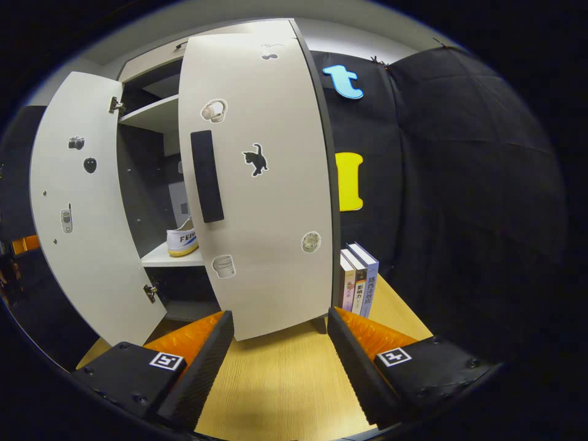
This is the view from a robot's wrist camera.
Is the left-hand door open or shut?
Wide open
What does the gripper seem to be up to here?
It seems to be working with the small white cabinet, perhaps opening or closing its doors or handling the item inside.
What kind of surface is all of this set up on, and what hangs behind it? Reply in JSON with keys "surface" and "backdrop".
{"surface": "light wood-grain tabletop", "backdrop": "black cloth"}
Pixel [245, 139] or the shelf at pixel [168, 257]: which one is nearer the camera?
pixel [245, 139]
